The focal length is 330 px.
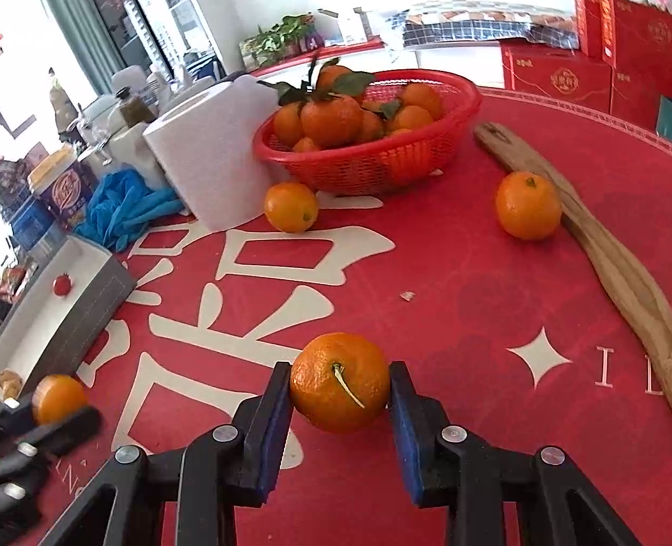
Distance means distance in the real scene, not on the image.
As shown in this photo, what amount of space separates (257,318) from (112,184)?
0.274 m

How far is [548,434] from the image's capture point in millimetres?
95

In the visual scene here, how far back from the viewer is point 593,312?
0.119 metres

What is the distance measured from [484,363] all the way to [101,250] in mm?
316

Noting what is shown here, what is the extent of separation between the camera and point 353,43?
4.648 feet

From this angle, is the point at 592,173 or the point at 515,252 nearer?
the point at 515,252

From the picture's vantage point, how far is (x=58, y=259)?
31.6cm

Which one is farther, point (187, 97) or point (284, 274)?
point (187, 97)

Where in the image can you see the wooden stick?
[660, 327]

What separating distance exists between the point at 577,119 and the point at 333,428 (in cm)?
33.2

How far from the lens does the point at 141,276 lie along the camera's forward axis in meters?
0.252

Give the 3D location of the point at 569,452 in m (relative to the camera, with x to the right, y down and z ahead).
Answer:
(0.087, 0.066, 0.087)

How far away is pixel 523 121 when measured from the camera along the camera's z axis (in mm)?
244

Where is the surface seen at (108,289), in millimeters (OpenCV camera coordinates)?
(-183, 11, 220)

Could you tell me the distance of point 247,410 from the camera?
0.092m

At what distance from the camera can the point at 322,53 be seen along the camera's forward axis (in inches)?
56.39

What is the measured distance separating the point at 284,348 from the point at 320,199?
12.0cm

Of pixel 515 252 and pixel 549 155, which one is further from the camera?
pixel 549 155
